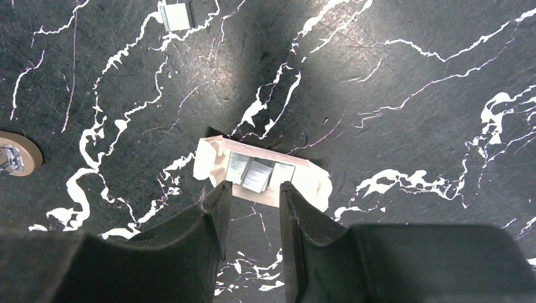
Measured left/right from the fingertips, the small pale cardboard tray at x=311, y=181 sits three centimetres to the right.
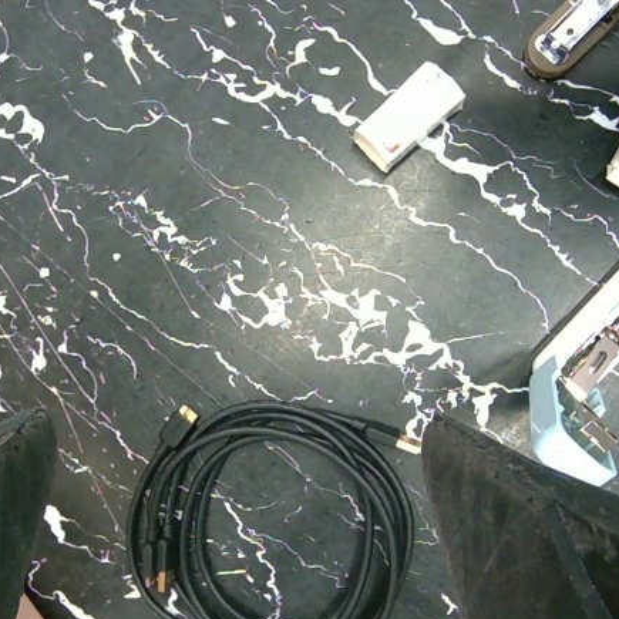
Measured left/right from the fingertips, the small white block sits ten centimetres to the right.
